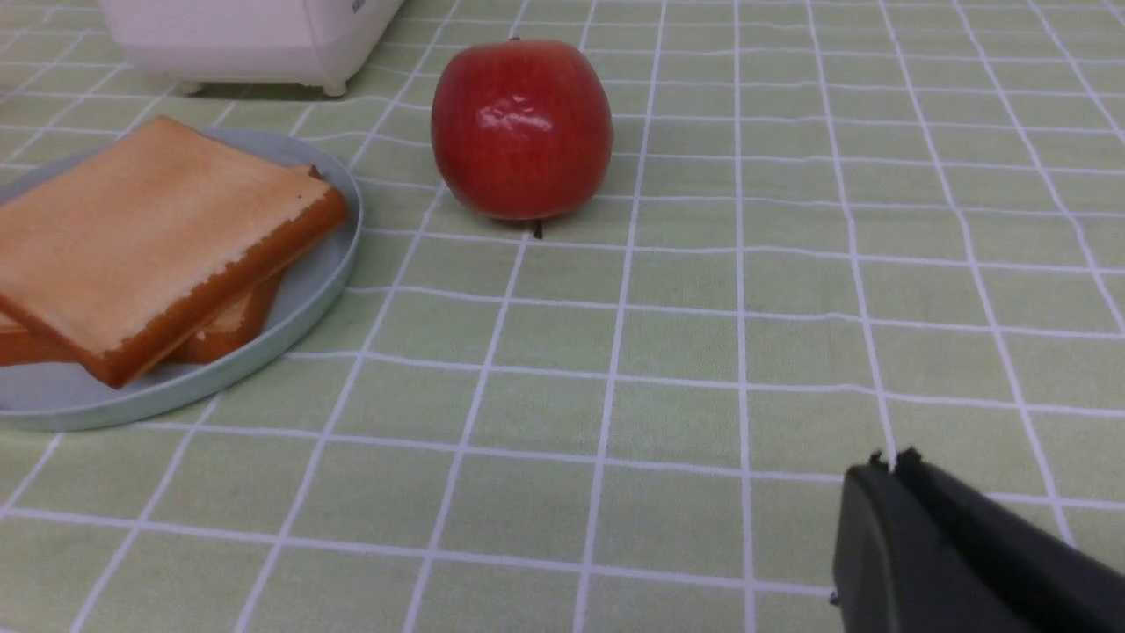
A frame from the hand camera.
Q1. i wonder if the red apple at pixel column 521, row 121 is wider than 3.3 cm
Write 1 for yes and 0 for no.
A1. 1

